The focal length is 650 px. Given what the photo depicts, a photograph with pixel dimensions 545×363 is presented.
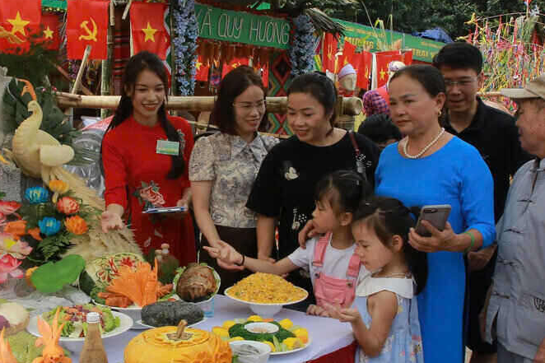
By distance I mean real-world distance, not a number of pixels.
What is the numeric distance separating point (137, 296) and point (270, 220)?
2.84 ft

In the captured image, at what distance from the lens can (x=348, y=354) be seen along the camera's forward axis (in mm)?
2472

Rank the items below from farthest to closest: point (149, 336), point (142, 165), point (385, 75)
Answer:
point (385, 75) > point (142, 165) > point (149, 336)

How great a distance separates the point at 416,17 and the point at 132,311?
21330mm

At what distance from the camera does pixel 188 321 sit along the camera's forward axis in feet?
7.32

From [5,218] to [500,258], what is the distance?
79.2 inches

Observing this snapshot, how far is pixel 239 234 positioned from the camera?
124 inches

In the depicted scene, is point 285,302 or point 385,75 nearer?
point 285,302

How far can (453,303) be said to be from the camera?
2625 millimetres

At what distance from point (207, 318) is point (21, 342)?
3.10ft

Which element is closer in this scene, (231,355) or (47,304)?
(231,355)

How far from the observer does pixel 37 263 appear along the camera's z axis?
2653 millimetres

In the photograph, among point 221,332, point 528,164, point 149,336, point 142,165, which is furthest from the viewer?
point 142,165

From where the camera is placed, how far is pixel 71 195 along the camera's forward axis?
2.84m

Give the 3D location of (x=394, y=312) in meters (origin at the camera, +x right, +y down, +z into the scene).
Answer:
(0.42, 0.46, 2.37)

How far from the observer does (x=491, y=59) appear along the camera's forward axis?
12771mm

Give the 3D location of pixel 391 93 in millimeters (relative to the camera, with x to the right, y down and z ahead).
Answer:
(459, -350, 2639)

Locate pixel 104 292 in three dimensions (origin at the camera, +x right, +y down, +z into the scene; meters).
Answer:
(-0.65, 0.43, 2.43)

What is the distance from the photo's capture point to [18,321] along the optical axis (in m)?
1.98

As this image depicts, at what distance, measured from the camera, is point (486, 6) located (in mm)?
21873

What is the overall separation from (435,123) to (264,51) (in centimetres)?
740

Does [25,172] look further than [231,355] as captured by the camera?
Yes

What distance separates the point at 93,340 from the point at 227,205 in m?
1.39
